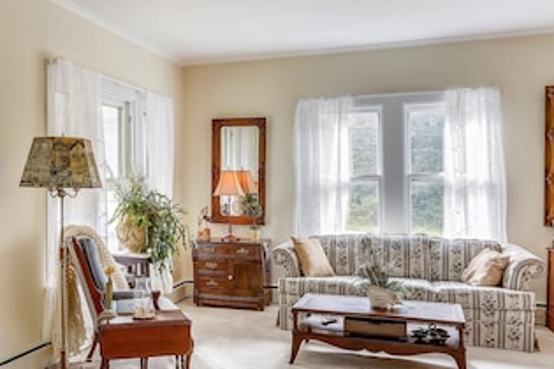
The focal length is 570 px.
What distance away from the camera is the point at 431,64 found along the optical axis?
6.10 meters

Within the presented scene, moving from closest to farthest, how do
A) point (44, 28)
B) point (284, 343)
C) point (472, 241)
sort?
point (44, 28)
point (284, 343)
point (472, 241)

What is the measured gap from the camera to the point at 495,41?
5.99 metres

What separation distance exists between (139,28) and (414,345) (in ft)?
11.3

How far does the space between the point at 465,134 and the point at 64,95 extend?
378 cm

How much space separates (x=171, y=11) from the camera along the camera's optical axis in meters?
4.66

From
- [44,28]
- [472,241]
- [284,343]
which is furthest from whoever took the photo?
[472,241]

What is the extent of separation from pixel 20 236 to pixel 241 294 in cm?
286

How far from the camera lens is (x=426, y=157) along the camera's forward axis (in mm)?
6111

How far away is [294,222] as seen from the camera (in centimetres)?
630

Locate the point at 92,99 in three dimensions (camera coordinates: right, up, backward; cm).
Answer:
(-145, 67, -436)

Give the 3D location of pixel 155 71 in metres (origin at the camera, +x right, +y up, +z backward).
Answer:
(-1.27, 1.17, -5.89)

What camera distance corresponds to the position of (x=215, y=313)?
18.9 ft

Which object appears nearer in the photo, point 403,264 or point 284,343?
point 284,343

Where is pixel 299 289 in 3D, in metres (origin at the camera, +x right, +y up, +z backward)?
(0.18, -0.95, -5.27)

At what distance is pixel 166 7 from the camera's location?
4560mm

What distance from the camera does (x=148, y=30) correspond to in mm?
5190

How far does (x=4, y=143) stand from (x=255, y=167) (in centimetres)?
337

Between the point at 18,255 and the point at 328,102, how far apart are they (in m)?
3.69

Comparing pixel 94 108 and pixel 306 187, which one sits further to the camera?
pixel 306 187

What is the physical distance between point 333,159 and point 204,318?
2128mm

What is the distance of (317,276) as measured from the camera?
17.8 ft

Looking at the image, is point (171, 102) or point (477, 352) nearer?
point (477, 352)
